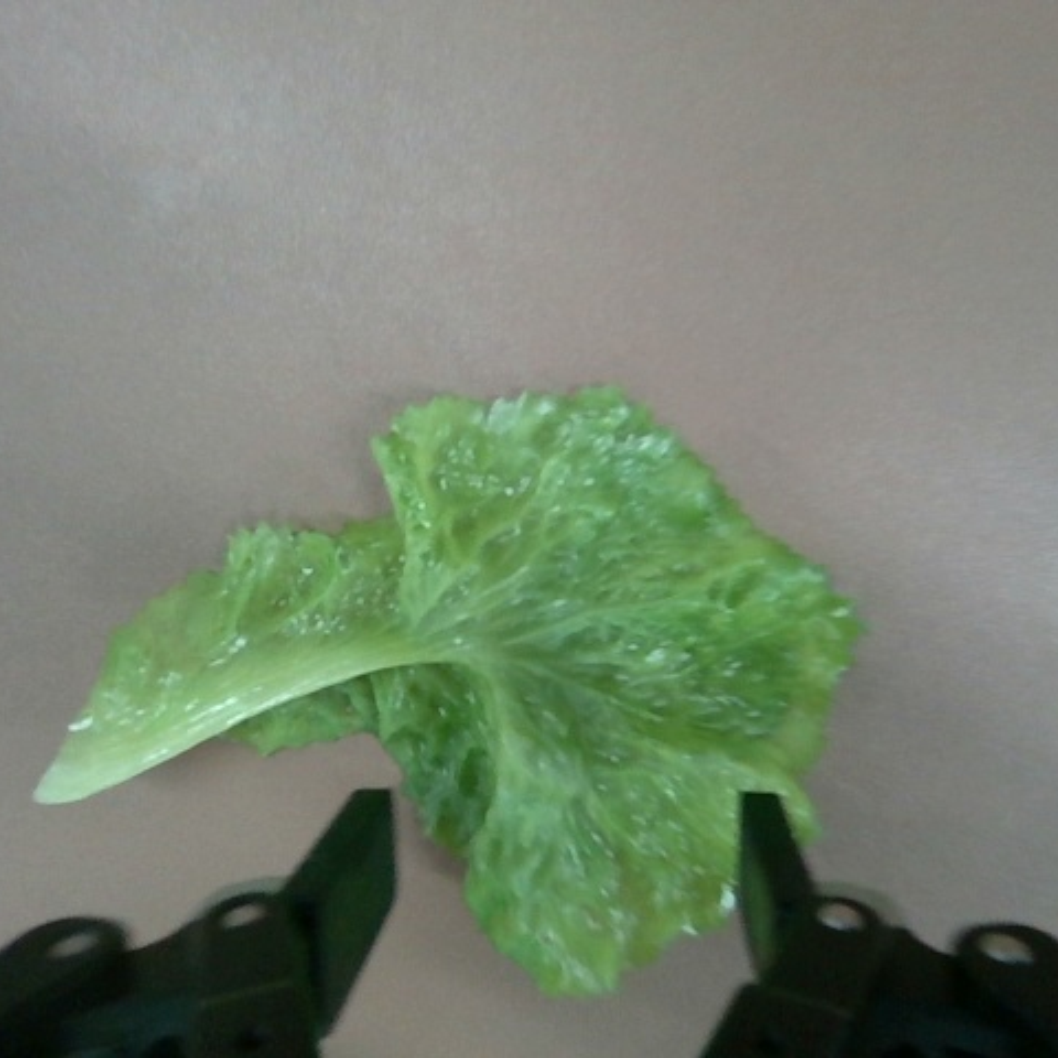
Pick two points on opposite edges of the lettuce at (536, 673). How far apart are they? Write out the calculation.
Physical size ≈ 14.4 cm
Opposite edges: (223, 558), (806, 773)
Size in the image = √((806 − 223)² + (773 − 558)²) = 621 px
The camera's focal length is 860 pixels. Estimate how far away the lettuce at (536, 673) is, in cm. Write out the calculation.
Depth = focal length × physical size ÷ size in the image = 860 × 14.4 ÷ 621 = 19.9 cm
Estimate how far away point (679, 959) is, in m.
0.217
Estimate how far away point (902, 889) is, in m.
0.216
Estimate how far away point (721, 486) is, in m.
0.199
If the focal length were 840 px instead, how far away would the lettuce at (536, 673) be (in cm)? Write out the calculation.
Depth = focal length × physical size ÷ size in the image = 840 × 14.4 ÷ 621 = 19.5 cm
